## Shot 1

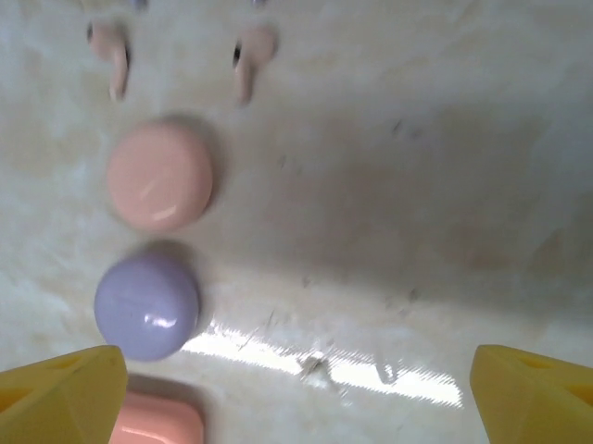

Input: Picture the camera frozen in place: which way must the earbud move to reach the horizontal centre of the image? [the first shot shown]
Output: right
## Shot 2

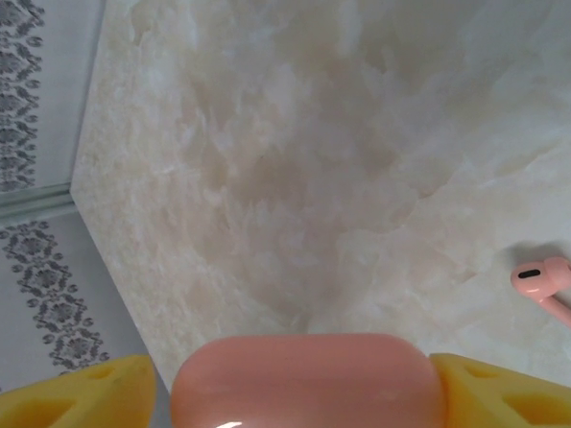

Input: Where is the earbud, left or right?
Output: right
